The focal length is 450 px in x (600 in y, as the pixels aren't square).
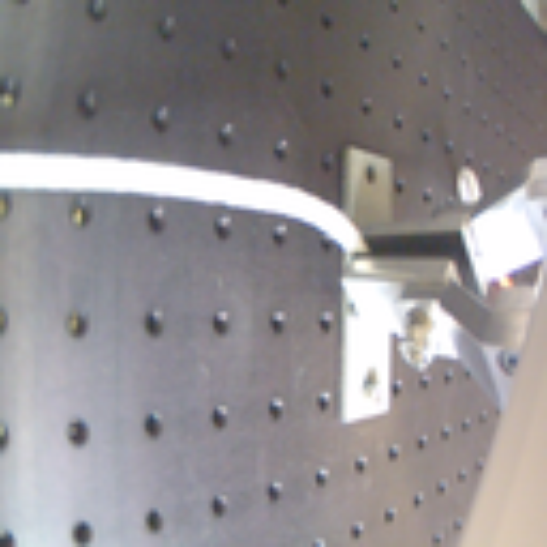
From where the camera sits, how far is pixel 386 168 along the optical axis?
7.95 inches

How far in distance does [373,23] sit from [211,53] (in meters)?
0.10

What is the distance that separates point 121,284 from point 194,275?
2.5 centimetres

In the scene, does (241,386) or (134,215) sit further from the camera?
(241,386)

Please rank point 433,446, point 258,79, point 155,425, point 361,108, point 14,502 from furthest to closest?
point 433,446, point 361,108, point 258,79, point 155,425, point 14,502

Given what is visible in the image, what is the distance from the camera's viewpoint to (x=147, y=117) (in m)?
0.14

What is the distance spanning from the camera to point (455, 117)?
0.25m

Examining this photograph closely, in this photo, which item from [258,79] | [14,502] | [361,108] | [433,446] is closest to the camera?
[14,502]

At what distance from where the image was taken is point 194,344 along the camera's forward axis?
0.15 meters

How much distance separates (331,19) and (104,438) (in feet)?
0.52

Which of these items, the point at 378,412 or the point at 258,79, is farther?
the point at 378,412

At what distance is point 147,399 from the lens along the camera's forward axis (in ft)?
0.45

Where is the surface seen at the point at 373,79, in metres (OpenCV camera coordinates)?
(0.050, -0.070, 0.204)

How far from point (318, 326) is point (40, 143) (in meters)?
0.12

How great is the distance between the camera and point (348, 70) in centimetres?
19.3

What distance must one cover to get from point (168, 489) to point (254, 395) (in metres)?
0.04

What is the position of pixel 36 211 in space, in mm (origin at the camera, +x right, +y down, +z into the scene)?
(-67, -13, 116)

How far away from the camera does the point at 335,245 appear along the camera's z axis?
18.6cm

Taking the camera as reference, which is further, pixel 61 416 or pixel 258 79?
pixel 258 79

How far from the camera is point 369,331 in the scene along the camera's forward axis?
7.64 inches

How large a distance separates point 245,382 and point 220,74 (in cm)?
8.3

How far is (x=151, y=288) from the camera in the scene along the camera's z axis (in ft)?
0.45

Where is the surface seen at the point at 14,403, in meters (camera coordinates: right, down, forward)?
(-0.072, 0.028, 0.112)
